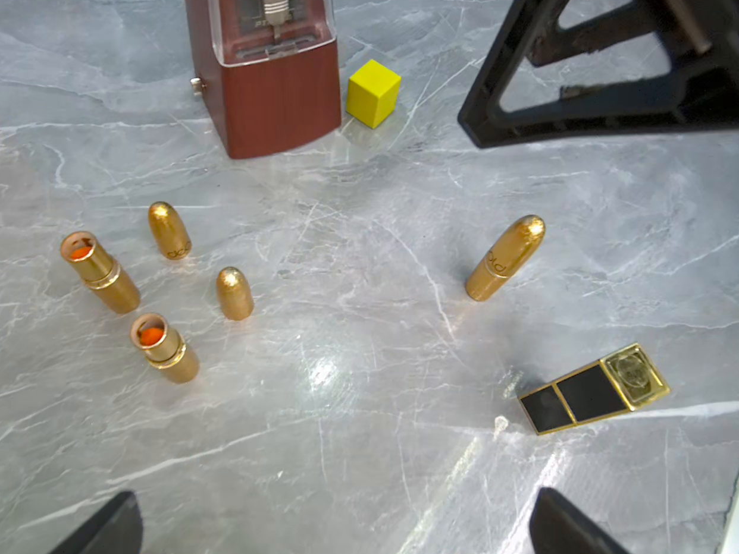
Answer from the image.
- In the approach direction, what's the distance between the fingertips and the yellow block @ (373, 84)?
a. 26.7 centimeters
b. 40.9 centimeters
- a. 26.7 centimeters
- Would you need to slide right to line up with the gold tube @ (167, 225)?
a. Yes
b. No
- b. No
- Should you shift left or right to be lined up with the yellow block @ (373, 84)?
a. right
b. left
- a. right
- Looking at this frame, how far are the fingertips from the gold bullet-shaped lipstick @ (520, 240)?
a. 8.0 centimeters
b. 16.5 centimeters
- b. 16.5 centimeters
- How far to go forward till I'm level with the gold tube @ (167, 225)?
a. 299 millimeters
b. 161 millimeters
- b. 161 millimeters
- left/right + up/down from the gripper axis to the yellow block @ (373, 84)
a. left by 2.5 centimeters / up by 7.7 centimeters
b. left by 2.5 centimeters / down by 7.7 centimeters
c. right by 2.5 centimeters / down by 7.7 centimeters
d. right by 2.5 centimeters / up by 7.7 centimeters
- d. right by 2.5 centimeters / up by 7.7 centimeters
